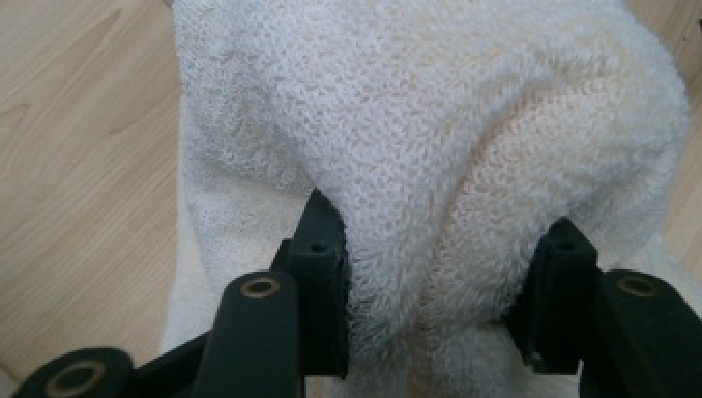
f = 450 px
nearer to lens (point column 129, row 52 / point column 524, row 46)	Point column 524, row 46.
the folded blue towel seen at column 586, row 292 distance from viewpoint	Can't see any folded blue towel.
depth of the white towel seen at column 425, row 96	7.1 centimeters.
